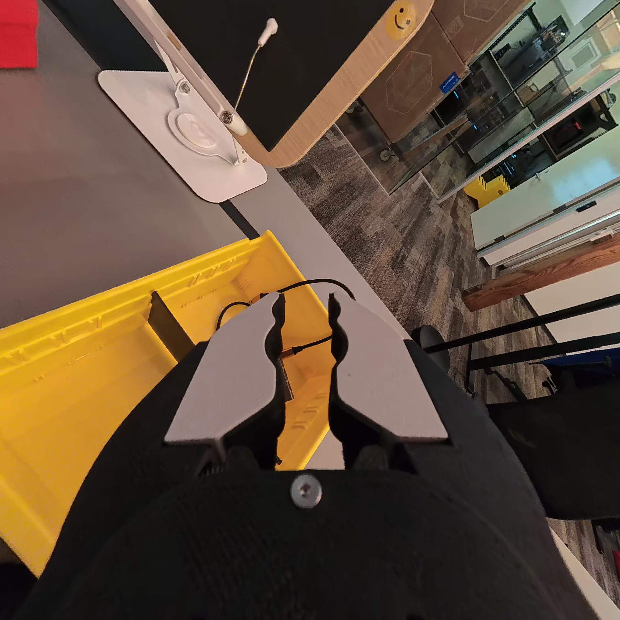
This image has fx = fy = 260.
Which is farther out, the point at (431,314) or the point at (451,136)? -> the point at (451,136)
Which is farther out, the yellow bin near (84,369) or the point at (511,218)? -> the point at (511,218)
Which is farther out, the point at (126,277) or the point at (19,521)? -> the point at (126,277)
If I'm looking through this camera, how far away is the point at (202,77)? [m] No need to be exact. -> 0.27m
From the yellow bin near (84,369), how far is the point at (451,136)? [m] No need to be exact. -> 4.34m
How far is the point at (253,19) from where the picture was taken? [m] No need to be exact. -> 0.25m
How distant is the point at (19,521) from the point at (126,277)? [m] No need to be exact. -> 0.22m
Give an estimate of the distance between the point at (202,77) and the point at (253,19). [m] No need to be exact. -> 0.07m
